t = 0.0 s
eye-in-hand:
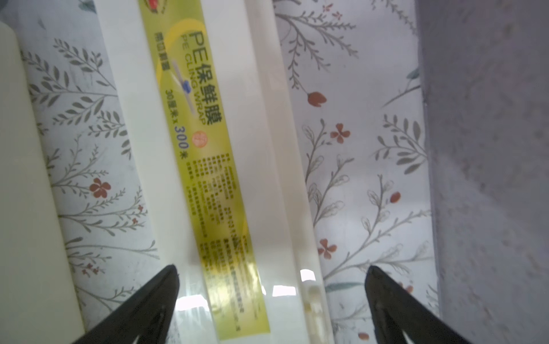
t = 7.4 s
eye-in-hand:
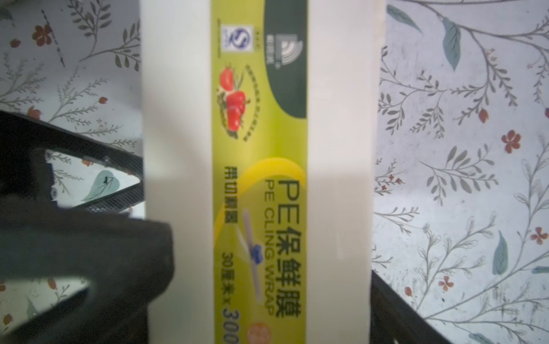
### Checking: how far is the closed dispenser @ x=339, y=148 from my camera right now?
65 mm

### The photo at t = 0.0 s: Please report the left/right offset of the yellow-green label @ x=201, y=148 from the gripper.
Left: 40 mm

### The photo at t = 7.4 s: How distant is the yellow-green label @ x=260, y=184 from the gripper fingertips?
55 mm

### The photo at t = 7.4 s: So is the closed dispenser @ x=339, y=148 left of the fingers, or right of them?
Right

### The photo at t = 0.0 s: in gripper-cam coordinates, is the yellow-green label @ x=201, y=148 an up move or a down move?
Up

